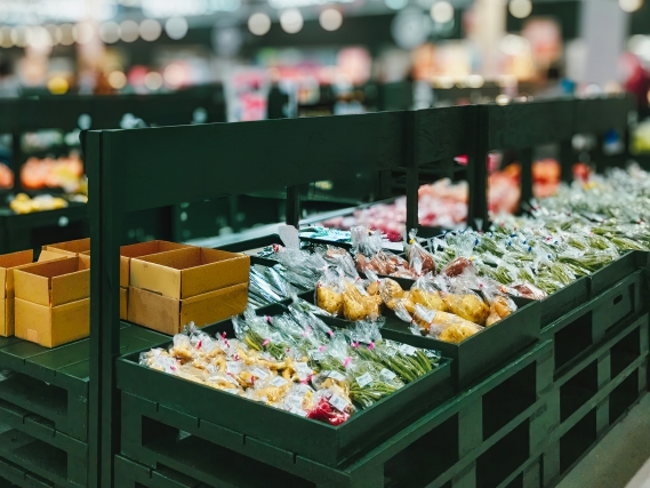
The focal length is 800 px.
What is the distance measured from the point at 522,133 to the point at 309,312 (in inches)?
83.2

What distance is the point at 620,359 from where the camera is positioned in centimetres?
369

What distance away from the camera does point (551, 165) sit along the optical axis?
802cm

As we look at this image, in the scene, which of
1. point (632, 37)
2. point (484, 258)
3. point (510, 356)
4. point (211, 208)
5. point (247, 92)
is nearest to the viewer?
point (510, 356)

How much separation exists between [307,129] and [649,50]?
1167 centimetres

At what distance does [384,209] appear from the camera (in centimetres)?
488

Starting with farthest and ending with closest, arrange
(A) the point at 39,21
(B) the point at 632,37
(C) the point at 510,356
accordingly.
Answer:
1. (A) the point at 39,21
2. (B) the point at 632,37
3. (C) the point at 510,356

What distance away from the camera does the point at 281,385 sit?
2.21 metres

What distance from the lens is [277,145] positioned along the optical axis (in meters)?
2.72

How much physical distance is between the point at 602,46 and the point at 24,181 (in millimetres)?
6214

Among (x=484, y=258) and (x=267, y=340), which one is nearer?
(x=267, y=340)

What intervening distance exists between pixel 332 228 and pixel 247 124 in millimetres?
1536

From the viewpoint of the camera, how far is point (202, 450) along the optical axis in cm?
225

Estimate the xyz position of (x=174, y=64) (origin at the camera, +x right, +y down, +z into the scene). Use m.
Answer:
(-4.78, -5.69, 25.25)

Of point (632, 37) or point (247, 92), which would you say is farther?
point (632, 37)

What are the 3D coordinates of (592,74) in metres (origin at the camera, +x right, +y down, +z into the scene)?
(2.87, -1.82, 8.61)

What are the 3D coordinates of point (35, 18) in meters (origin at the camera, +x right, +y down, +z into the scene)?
(-6.90, -5.37, 18.97)

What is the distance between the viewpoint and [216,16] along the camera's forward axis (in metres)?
24.0

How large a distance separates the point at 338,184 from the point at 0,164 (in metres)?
4.80

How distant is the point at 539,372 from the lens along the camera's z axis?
2.74m

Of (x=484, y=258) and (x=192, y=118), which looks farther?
(x=192, y=118)

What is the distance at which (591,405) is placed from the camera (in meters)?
3.22

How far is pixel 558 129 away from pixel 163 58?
2229 centimetres
